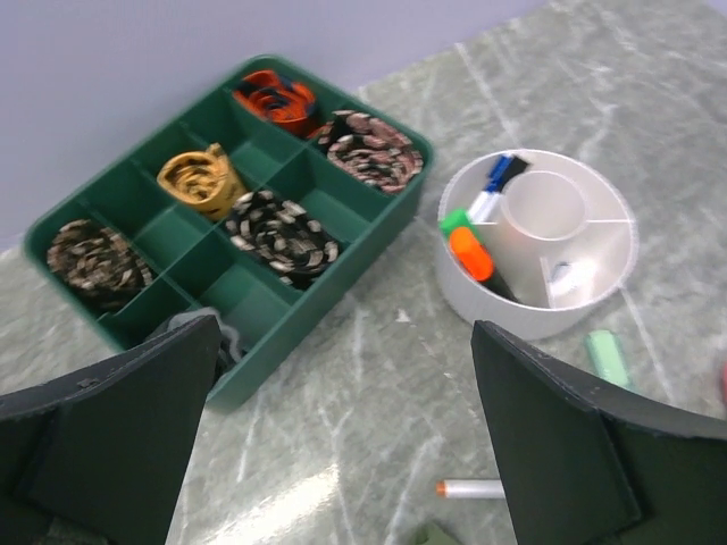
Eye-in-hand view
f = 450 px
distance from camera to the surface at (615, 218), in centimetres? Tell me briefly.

The surface at (615, 218) lies at roughly 35.9 cm from the camera.

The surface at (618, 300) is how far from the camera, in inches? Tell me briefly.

The surface at (618, 300) has a depth from the camera of 16.3 in.

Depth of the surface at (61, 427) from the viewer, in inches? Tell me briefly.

The z-distance from the camera to the surface at (61, 427) is 2.9 in.

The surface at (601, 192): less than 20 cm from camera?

no

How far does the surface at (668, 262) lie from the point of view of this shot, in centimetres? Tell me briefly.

The estimated depth of the surface at (668, 262) from the camera is 42.9 cm.

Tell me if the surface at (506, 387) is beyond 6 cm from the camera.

yes

